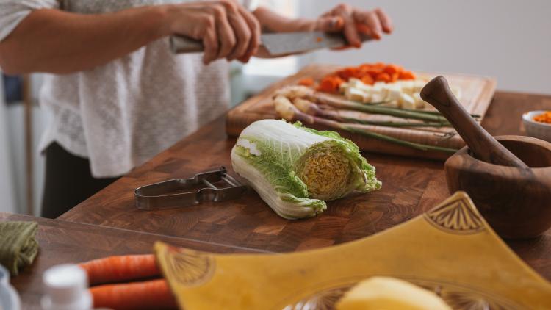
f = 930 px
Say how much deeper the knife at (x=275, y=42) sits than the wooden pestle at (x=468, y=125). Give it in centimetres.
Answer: 39.1
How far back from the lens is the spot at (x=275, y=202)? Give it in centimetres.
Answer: 100.6
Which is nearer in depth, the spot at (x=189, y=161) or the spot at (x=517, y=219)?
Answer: spot at (x=517, y=219)
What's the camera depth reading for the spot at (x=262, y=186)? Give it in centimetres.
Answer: 103.5
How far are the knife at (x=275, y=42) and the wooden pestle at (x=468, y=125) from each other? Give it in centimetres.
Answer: 46.0
